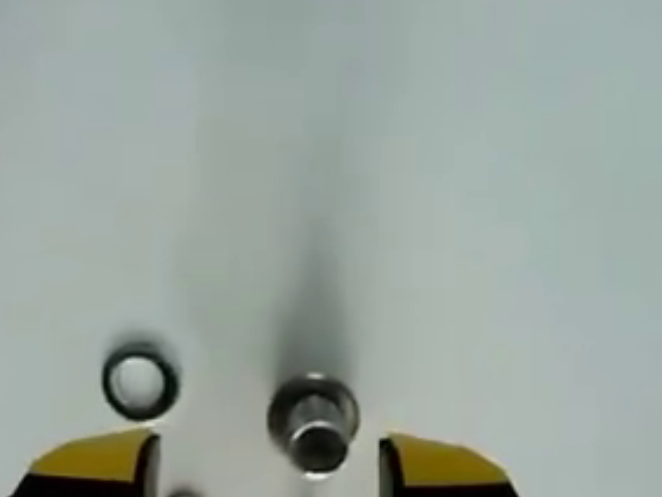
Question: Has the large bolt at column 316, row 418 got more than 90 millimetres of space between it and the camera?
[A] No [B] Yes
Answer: [B]

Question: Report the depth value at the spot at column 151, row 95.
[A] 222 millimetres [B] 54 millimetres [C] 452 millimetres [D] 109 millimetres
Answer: [A]

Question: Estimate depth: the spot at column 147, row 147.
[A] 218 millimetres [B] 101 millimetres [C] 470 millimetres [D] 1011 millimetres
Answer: [A]

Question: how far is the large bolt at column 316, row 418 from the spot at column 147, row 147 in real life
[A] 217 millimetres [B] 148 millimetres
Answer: [B]

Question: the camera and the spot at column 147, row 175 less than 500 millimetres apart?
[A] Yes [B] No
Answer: [A]

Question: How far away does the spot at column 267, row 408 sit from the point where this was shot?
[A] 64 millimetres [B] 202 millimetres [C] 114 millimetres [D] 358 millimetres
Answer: [B]

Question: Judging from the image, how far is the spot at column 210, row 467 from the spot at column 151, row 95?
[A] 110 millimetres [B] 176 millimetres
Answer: [B]

